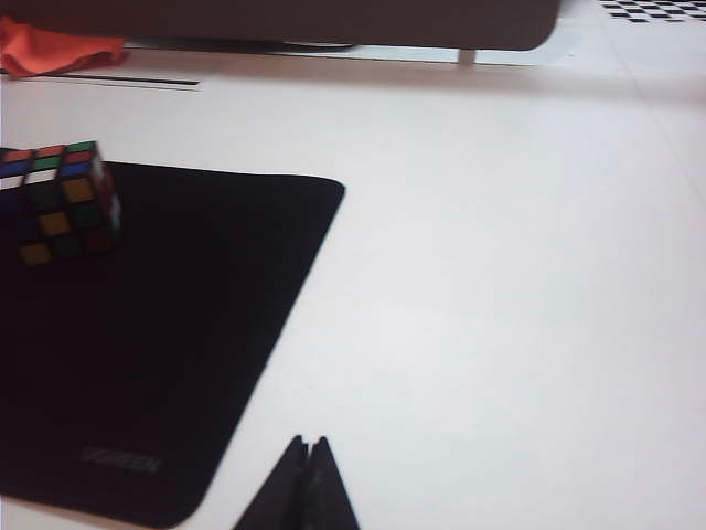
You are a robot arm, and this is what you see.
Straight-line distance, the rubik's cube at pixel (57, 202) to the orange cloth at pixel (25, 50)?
My estimate is 49.2 centimetres.
